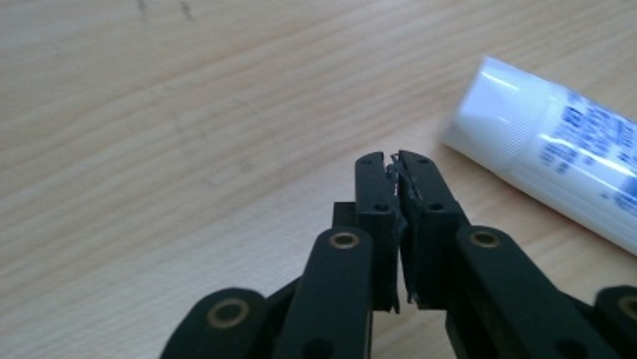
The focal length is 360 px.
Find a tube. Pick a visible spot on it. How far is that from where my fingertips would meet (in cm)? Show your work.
Where the fingertips would meet: at (384, 186), depth ≈ 11.4 cm
Tube: at (586, 166), depth ≈ 11.7 cm
Ahead = object depth − fingertip depth = 11.7 − 11.4 = 0.3 cm
Right of the fingertips ≈ 6.6 cm
Down from the fingertips ≈ -0.6 cm
Straight-line distance = √(ahead² + right² + down²) = √(0.3² + 6.6² + (-0.6)²) = 6.6 cm
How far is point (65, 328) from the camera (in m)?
0.123
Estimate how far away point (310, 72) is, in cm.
17.4
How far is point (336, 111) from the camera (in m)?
0.164
